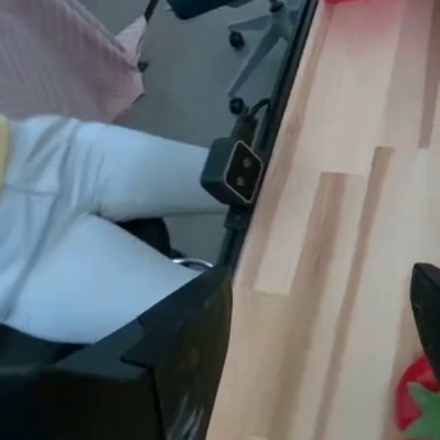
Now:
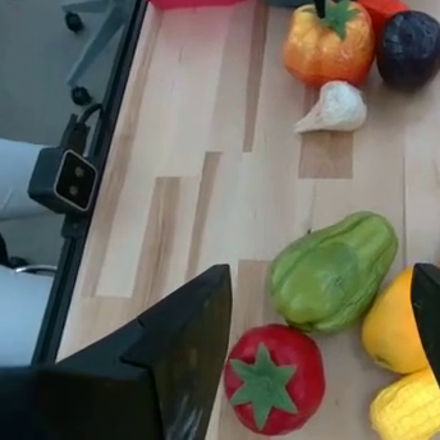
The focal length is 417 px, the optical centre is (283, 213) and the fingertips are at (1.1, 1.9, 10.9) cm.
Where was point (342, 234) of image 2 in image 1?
out of view
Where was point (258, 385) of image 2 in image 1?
[439, 419]
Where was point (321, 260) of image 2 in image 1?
out of view
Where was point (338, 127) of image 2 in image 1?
out of view
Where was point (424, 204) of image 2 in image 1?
out of view
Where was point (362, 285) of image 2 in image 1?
out of view
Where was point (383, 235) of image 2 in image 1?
out of view
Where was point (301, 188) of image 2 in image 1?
out of view
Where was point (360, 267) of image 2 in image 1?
out of view
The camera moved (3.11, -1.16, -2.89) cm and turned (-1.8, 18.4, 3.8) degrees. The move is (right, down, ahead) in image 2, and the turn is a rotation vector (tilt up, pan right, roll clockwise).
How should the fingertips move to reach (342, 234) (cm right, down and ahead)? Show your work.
Match in image 1: out of view, so can't triangulate
Estimated depth ≈ 28.9 cm
Right of the camera = (x - centre x) · depth / focal length = (342 - 283) · 28.9 / 417 = 4.1 cm
Down from the camera = (y - centre y) · depth / focal length = (234 - 213) · 28.9 / 417 = 1.5 cm
From the fingertips = (right, down, depth) - fingertips = (4.1, 1.5, 28.9) - (1.1, 1.9, 10.9) = (3.0, -0.4, 18.0) cm
Between the fingers? no
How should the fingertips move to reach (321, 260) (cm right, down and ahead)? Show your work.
Match in image 1: out of view, so can't triangulate
Estimated depth ≈ 27.5 cm
Right of the camera = (x - centre x) · depth / focal length = (321 - 283) · 27.5 / 417 = 2.5 cm
Down from the camera = (y - centre y) · depth / focal length = (260 - 213) · 27.5 / 417 = 3.1 cm
From the fingertips = (right, down, depth) - fingertips = (2.5, 3.1, 27.5) - (1.1, 1.9, 10.9) = (1.4, 1.2, 16.6) cm
Between the fingers? no
